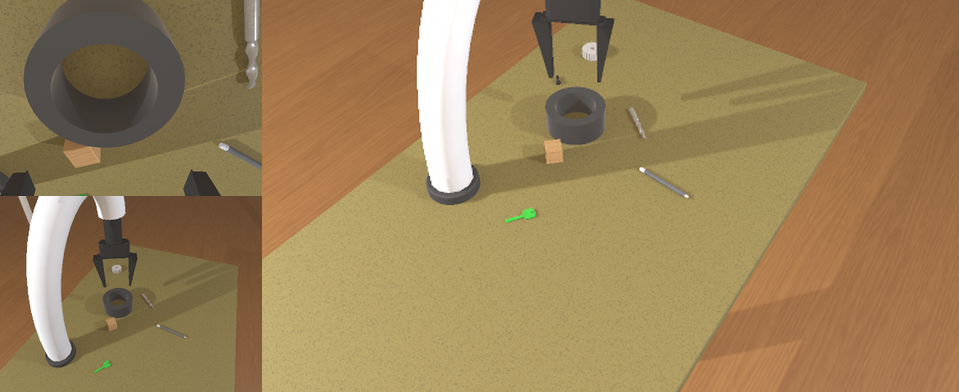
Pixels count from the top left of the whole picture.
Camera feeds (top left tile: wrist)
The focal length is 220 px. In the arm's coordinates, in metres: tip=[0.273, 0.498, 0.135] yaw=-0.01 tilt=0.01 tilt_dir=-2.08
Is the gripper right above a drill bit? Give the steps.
Drill bit: pixel (252, 38)
Going straight down, the gripper lands at: (108, 68)
Offset right in the picture ≈ 0.110 m
Offset up in the picture ≈ 0.029 m
Picture right, in the arm's axes = (cos(yaw), sin(yaw)) = (cos(-0.01), sin(-0.01)) = (1.000, -0.010)
Picture up, in the arm's axes = (-sin(yaw), cos(yaw)) = (0.010, 1.000)
Move = offset right × picture right + offset up × picture up = 0.110 × (1.000, -0.010) + 0.029 × (0.010, 1.000) = (0.110, 0.028) m
New position = tip + move = (0.273, 0.498) + (0.110, 0.028) = (0.383, 0.526) m
Distance to move = √(0.110² + 0.028²) = 0.114 m
Lined up (within 0.02 m)? 0.114 ≥ 0.02, so no
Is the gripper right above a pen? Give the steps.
Pen: pixel (245, 158)
Going straight down, the gripper lands at: (108, 68)
Offset right in the picture ≈ 0.167 m
Offset up in the picture ≈ -0.118 m
Picture right, in the arm's axes = (cos(yaw), sin(yaw)) = (cos(-0.01), sin(-0.01)) = (1.000, -0.010)
Picture up, in the arm's axes = (-sin(yaw), cos(yaw)) = (0.010, 1.000)
Move = offset right × picture right + offset up × picture up = 0.167 × (1.000, -0.010) + (-0.118) × (0.010, 1.000) = (0.166, -0.120) m
New position = tip + move = (0.273, 0.498) + (0.166, -0.120) = (0.439, 0.378) m
Distance to move = √(0.166² + (-0.120)²) = 0.205 m
Lined up (within 0.02 m)? 0.205 ≥ 0.02, so no
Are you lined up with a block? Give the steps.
Block: pixel (81, 154)
Going straight down, the gripper lands at: (108, 68)
Offset right in the picture ≈ -0.028 m
Offset up in the picture ≈ -0.082 m
Picture right, in the arm's axes = (cos(yaw), sin(yaw)) = (cos(-0.01), sin(-0.01)) = (1.000, -0.010)
Picture up, in the arm's axes = (-sin(yaw), cos(yaw)) = (0.010, 1.000)
Move = offset right × picture right + offset up × picture up = -0.028 × (1.000, -0.010) + (-0.082) × (0.010, 1.000) = (-0.029, -0.082) m
New position = tip + move = (0.273, 0.498) + (-0.029, -0.082) = (0.244, 0.416) m
Distance to move = √((-0.029)² + (-0.082)²) = 0.087 m
Lined up (within 0.02 m)? 0.087 ≥ 0.02, so no
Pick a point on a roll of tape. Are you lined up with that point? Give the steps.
Roll of tape: pixel (98, 114)
Going straight down, the gripper lands at: (108, 68)
Offset right in the picture ≈ -0.009 m
Offset up in the picture ≈ -0.033 m
Picture right, in the arm's axes = (cos(yaw), sin(yaw)) = (cos(-0.01), sin(-0.01)) = (1.000, -0.010)
Picture up, in the arm's axes = (-sin(yaw), cos(yaw)) = (0.010, 1.000)
Move = offset right × picture right + offset up × picture up = -0.009 × (1.000, -0.010) + (-0.033) × (0.010, 1.000) = (-0.009, -0.033) m
New position = tip + move = (0.273, 0.498) + (-0.009, -0.033) = (0.264, 0.465) m
Distance to move = √((-0.009)² + (-0.033)²) = 0.034 m
Lined up (within 0.02 m)? 0.034 ≥ 0.02, so no
